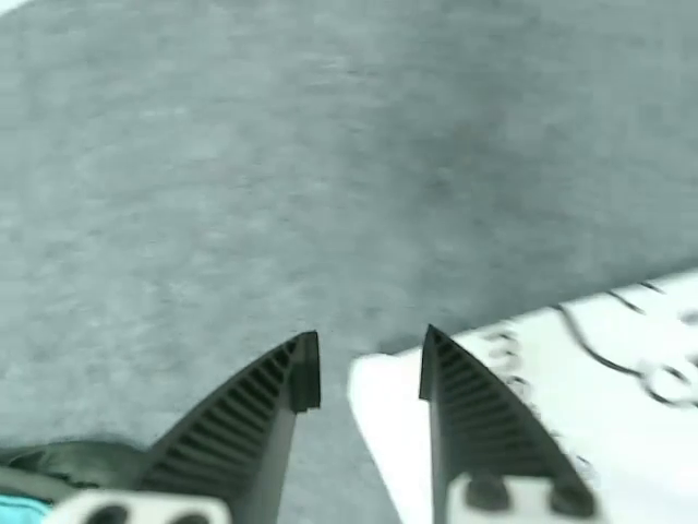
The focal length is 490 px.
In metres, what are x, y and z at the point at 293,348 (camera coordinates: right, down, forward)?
(-0.012, 0.023, 0.124)

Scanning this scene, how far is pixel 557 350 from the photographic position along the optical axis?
209mm

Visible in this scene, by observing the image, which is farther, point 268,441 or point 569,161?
point 569,161

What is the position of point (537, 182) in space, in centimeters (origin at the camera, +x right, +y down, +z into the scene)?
(7.8, -3.0, 19.8)

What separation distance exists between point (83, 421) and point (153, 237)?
3.68 inches

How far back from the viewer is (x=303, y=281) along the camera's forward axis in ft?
0.706

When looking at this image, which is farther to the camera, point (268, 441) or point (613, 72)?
point (613, 72)

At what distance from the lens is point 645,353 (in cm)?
20.7

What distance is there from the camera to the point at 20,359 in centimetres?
23.4

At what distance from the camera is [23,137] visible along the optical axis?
25.0 cm

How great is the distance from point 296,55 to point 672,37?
15.1cm

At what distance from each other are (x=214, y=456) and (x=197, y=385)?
144 mm

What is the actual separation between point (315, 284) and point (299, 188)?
43 mm

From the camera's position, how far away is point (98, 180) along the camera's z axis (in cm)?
23.6

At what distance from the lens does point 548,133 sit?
196 mm

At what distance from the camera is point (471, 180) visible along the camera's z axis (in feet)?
0.669

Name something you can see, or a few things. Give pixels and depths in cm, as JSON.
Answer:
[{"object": "white shirt", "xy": [376, 377], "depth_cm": 21.5}]
